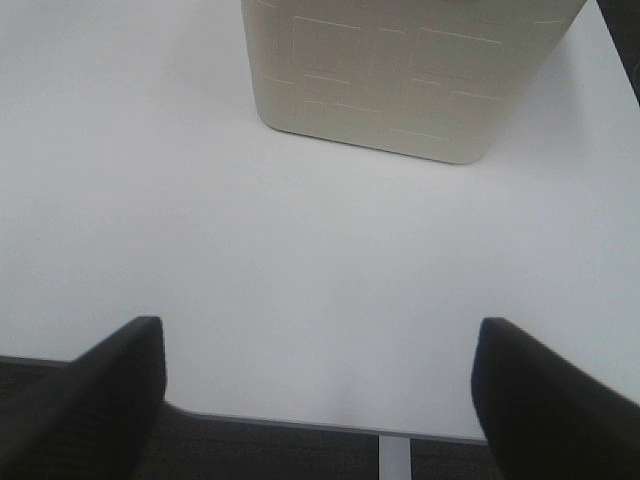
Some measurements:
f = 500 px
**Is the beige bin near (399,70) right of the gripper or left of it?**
right

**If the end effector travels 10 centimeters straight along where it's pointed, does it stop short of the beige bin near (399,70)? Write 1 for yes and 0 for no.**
1

